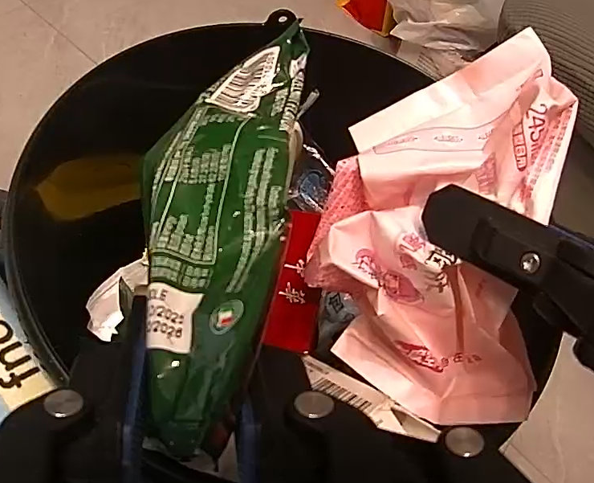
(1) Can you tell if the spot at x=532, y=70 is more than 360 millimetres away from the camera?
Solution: no
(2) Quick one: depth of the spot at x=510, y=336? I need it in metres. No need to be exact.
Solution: That's 0.14 metres.
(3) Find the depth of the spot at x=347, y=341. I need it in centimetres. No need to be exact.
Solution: 17 centimetres, roughly.
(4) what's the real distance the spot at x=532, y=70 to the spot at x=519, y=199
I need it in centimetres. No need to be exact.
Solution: About 5 centimetres apart.
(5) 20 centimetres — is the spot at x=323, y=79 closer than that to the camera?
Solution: no
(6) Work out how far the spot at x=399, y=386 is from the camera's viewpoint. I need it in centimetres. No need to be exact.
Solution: Somewhere near 16 centimetres.
